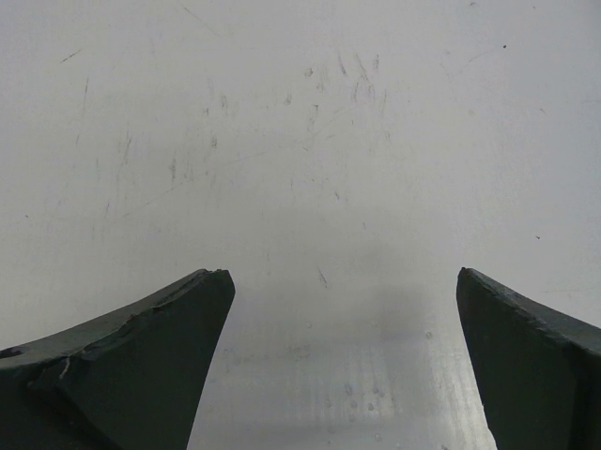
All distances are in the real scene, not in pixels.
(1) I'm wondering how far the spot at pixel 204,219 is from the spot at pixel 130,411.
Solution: approx. 13.5 cm
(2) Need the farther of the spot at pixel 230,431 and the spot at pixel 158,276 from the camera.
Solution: the spot at pixel 158,276
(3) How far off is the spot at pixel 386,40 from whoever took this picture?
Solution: approx. 25.4 cm
